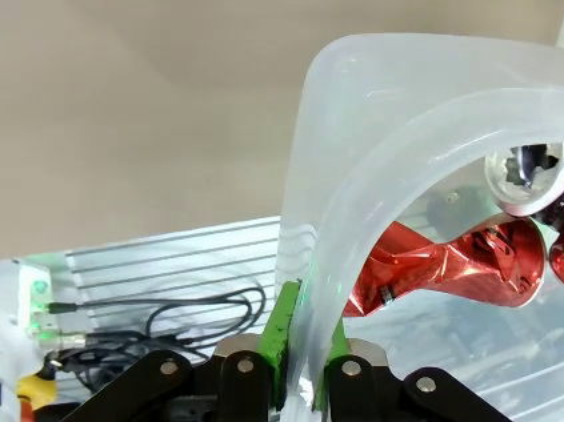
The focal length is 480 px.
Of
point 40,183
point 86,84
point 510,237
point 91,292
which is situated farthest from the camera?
point 91,292

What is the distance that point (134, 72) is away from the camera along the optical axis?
0.904 ft

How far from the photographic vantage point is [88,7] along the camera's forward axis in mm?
240

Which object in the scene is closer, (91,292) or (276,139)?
(276,139)

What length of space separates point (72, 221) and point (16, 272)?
22.1 cm

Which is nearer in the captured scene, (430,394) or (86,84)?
(430,394)

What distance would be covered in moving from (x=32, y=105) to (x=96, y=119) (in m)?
0.043

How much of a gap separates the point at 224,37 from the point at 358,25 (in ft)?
0.290

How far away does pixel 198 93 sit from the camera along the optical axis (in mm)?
298

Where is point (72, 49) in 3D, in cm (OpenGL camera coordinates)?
(-12.2, 9.4, -25.4)

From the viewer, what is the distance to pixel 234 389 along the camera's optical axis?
0.335ft

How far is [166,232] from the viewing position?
1.201 ft

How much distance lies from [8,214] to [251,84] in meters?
0.198

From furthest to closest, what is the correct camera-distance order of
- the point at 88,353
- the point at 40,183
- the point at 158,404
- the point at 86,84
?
the point at 88,353, the point at 40,183, the point at 86,84, the point at 158,404

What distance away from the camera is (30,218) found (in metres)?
0.320

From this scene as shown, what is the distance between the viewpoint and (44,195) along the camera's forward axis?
0.312 meters

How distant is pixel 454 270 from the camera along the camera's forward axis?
7.98 inches

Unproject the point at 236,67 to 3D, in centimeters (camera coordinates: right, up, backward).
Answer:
(-2.8, 9.0, -29.4)

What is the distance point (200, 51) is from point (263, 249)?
1.254 ft

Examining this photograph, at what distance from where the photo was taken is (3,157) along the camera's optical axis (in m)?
0.282

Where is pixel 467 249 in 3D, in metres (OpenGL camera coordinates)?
(0.081, -0.017, -0.202)

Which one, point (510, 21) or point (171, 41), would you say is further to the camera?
point (510, 21)

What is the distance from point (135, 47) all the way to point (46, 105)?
2.67 inches
